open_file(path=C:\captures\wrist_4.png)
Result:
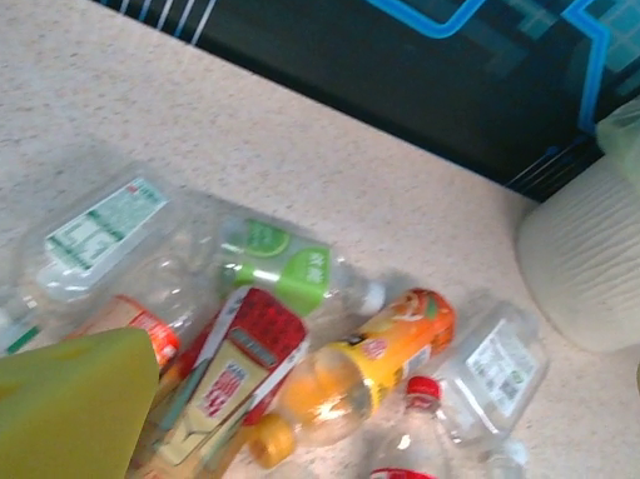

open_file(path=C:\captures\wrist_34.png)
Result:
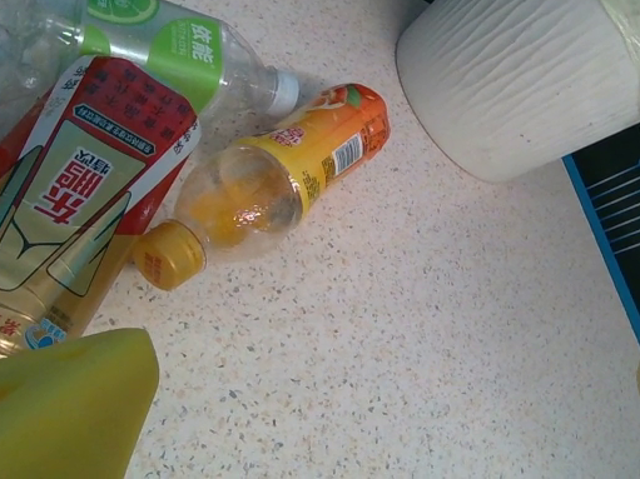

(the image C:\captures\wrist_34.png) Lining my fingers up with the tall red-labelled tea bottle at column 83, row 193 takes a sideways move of 12.4 centimetres left.
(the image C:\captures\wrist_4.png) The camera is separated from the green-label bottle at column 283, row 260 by 37.2 centimetres.
